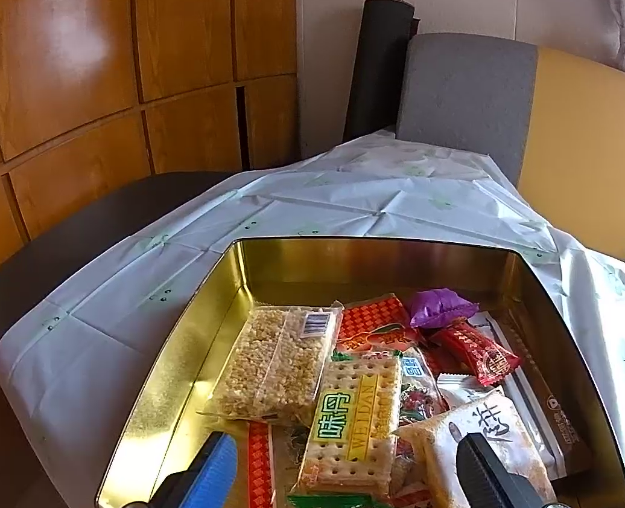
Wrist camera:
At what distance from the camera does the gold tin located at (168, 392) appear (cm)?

22.5 centimetres

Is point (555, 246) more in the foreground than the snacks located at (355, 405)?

nope

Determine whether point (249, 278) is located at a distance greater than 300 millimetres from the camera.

yep

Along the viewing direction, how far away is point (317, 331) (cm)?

26.1 centimetres

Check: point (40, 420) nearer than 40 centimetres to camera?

yep

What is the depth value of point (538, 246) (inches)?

16.7 inches

